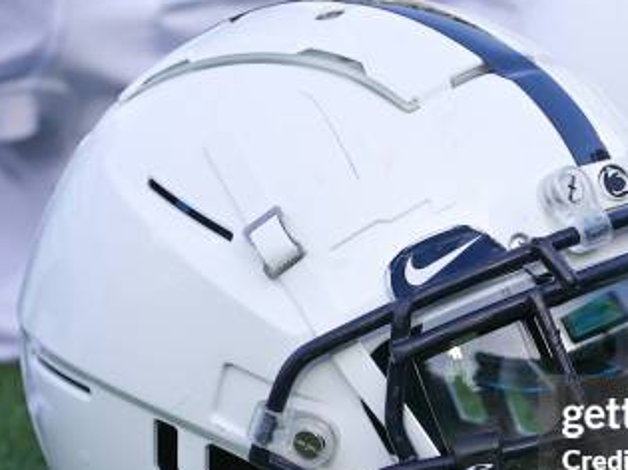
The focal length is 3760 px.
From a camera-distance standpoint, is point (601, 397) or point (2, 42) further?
point (2, 42)

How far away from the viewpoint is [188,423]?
4.18 metres

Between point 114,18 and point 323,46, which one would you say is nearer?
point 323,46

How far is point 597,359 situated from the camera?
466cm

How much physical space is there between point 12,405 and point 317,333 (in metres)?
2.78

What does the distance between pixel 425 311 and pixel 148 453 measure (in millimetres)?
493

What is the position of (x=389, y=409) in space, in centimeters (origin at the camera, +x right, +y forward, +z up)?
(8, 389, -18)

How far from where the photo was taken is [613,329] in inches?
182

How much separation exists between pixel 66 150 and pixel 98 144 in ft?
9.29

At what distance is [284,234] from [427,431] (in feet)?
0.85

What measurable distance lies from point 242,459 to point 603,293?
501 millimetres

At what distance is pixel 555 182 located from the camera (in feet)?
13.2

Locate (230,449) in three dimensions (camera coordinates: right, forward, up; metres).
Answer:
(-0.09, 4.15, -0.24)

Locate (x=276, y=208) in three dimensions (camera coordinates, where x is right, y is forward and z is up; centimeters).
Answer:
(-4, 405, 3)

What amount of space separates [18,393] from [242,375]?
2.80 meters

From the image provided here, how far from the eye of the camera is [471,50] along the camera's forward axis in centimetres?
432

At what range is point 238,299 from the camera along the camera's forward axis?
4.05 meters

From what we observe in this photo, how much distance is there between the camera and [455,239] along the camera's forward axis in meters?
3.98

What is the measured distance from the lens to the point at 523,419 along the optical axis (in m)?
5.03

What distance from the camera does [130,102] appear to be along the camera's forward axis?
448cm
